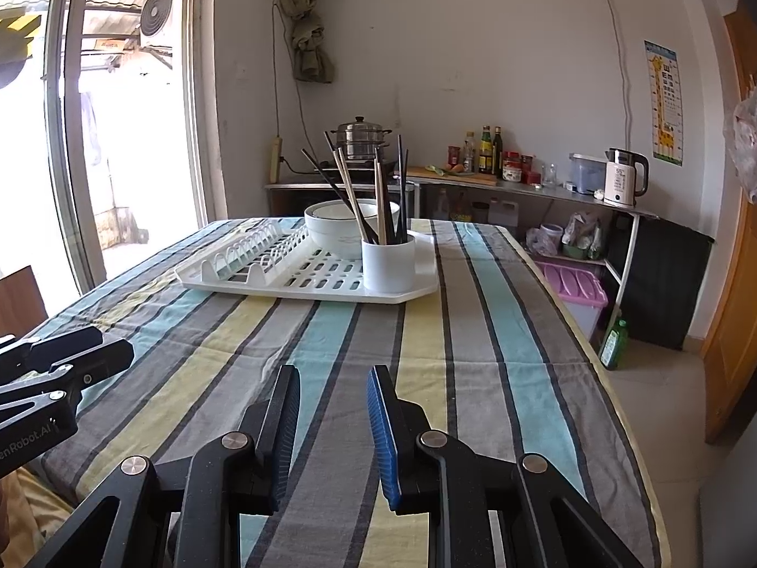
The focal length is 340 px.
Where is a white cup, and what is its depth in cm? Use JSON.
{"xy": [388, 266], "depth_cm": 39.4}
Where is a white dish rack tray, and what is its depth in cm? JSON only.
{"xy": [273, 266], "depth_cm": 47.7}
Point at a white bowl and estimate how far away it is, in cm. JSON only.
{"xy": [331, 224], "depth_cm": 48.3}
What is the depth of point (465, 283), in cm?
45.0
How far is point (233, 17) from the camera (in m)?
1.110
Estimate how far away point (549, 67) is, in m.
1.149
